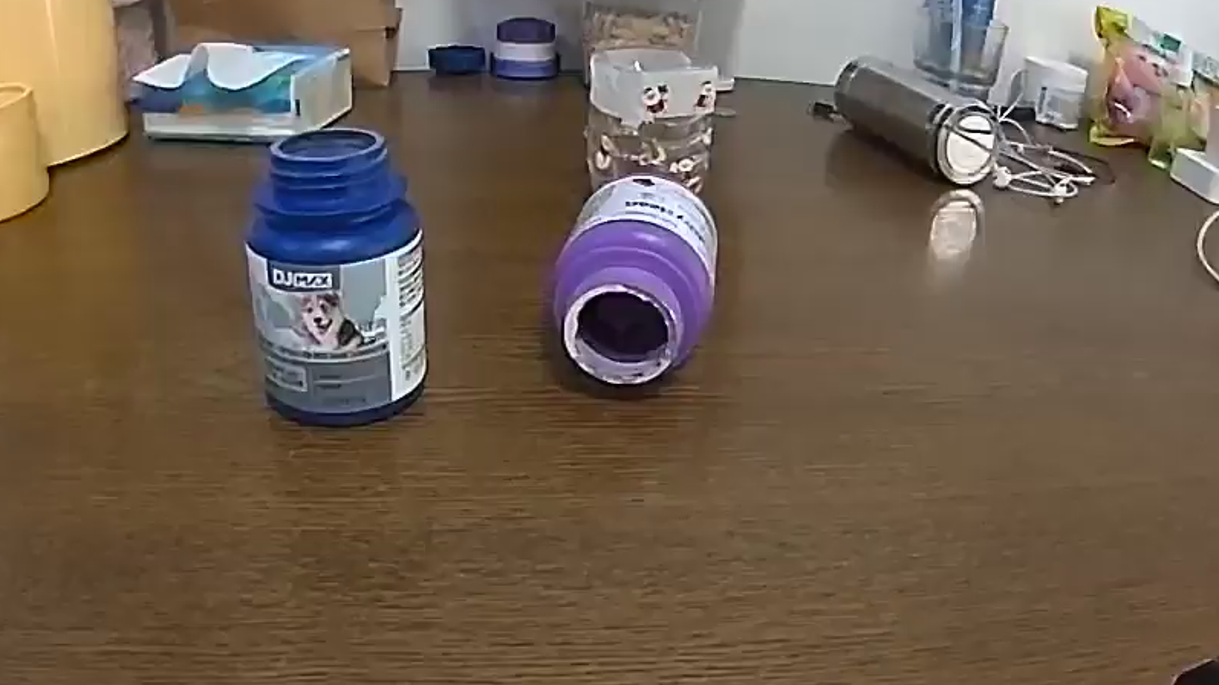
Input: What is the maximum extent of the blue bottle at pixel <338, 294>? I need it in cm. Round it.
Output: 11 centimeters.
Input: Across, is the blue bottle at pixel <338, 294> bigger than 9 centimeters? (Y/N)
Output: N.
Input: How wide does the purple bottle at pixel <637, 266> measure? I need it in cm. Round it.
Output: 6 centimeters.
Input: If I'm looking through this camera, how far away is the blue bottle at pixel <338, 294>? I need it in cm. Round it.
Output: 31 centimeters.
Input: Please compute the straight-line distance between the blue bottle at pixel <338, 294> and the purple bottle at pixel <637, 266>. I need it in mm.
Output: 108 millimeters.
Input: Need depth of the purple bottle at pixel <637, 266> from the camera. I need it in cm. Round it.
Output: 34 centimeters.
